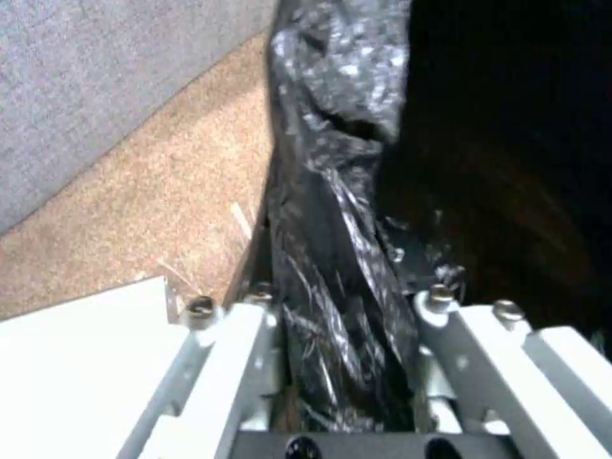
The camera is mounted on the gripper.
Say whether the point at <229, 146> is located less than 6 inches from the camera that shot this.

no

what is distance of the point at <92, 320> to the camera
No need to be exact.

Around 10 inches.

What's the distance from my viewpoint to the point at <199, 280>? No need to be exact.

12 inches from the camera.

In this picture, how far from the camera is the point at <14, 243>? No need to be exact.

Estimated at 11 inches.

